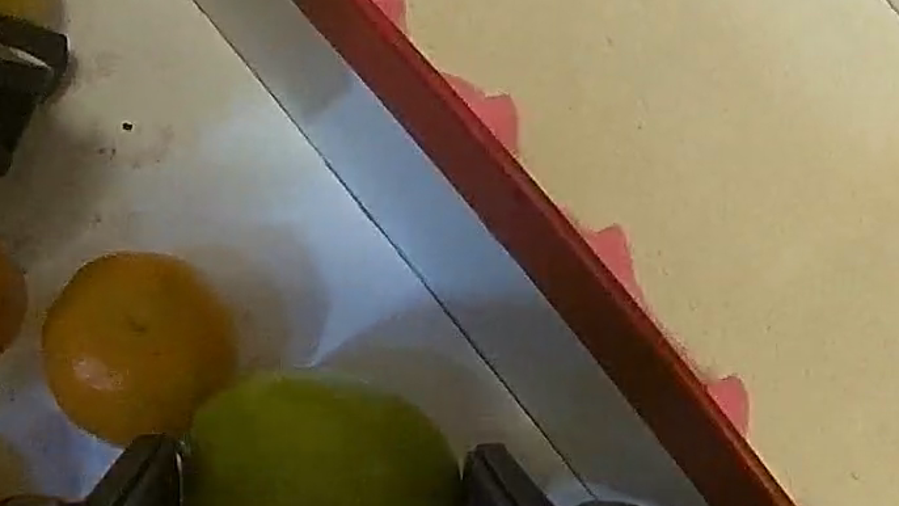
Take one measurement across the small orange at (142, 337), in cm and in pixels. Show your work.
True span ≈ 3.6 cm
Edges: (69, 418), (199, 276)
Span in the image = √((199 - 69)² + (418 - 276)²) = 193 px
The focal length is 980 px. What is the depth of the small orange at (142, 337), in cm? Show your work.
Depth = focal length · true span / span in the image = 980 · 3.6 / 193 = 18.3 cm
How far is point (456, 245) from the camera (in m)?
0.183
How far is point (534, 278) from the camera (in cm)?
15.8
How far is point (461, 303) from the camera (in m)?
0.195
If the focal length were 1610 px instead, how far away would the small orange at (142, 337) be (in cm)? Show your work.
Depth = focal length · true span / span in the image = 1610 · 3.6 / 193 = 30.0 cm
